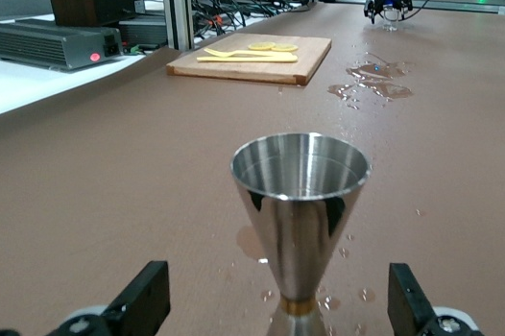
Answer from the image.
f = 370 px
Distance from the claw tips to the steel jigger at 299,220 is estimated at 6.2 cm.
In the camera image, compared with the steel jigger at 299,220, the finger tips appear lower.
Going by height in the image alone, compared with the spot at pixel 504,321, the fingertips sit higher.
